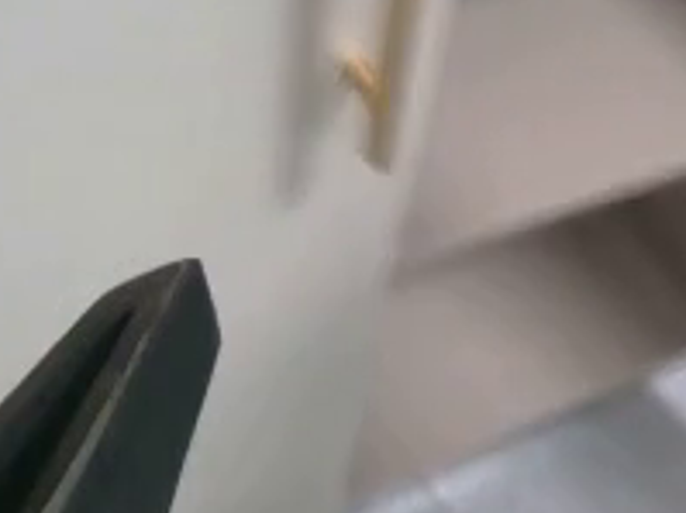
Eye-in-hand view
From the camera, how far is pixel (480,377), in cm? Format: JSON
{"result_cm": 85.8}
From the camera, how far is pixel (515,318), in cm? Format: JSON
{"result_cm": 89.4}
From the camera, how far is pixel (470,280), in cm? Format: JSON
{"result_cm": 91.0}
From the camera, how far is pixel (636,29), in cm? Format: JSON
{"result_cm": 72.2}
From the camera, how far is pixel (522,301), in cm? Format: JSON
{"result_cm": 90.6}
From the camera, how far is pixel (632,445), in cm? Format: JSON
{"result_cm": 94.4}
